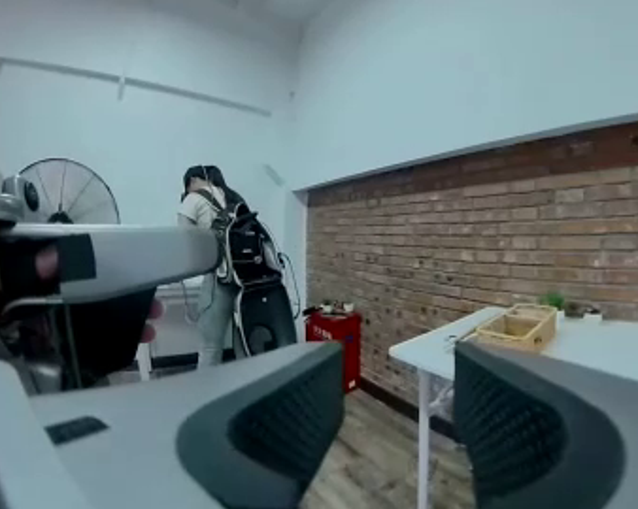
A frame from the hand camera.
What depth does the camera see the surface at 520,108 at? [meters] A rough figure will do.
0.74
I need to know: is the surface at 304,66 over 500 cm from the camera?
no
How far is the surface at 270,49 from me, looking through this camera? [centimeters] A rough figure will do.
225
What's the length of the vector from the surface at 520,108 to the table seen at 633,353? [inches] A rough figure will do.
34
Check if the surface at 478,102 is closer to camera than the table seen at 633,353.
no
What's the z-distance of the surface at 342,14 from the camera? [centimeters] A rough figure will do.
174
